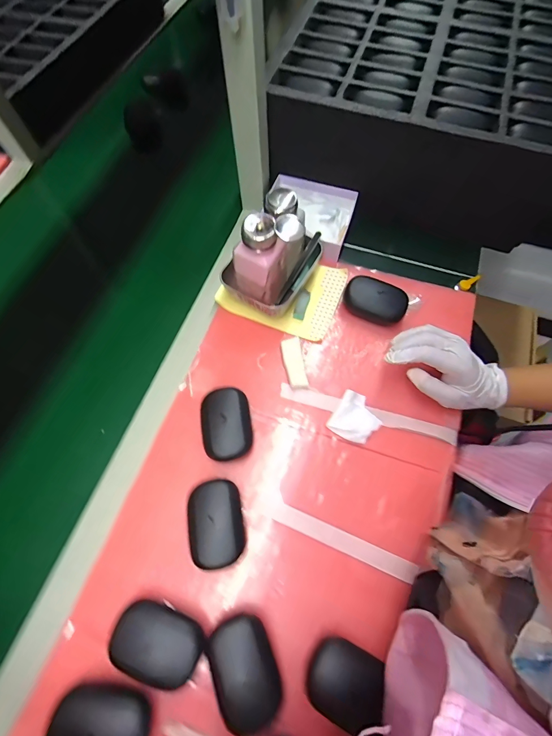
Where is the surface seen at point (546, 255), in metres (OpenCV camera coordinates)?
(0.714, -0.298, 0.910)

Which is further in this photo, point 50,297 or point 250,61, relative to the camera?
point 50,297

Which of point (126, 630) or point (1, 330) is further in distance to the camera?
point (1, 330)

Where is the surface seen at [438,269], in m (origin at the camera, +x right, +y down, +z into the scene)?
(0.252, -0.152, 0.535)

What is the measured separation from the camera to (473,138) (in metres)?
0.42

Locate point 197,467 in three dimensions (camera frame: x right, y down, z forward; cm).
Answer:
(-9.1, 11.5, 39.9)

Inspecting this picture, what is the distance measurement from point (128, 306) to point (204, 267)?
21.1 cm

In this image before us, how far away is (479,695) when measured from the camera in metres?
0.16

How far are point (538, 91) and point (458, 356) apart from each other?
0.39 m

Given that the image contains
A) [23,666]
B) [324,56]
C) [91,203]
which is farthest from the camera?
[91,203]

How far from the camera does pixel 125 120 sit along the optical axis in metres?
0.64

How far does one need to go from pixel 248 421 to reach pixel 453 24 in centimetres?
65.5

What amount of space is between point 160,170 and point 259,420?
0.59 m

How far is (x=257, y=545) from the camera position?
0.37 meters

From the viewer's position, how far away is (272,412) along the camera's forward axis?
17.00 inches

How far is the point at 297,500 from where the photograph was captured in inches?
15.36

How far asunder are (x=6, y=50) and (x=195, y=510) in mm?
892

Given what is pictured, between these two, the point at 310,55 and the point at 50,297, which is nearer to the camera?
the point at 310,55

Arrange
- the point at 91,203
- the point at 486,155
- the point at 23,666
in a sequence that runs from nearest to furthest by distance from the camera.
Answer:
the point at 23,666, the point at 486,155, the point at 91,203

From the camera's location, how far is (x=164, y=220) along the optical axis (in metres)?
0.72

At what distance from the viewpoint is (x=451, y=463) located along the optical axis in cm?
40.6

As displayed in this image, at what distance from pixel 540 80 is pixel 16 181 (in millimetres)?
848

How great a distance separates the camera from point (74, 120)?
61.4cm
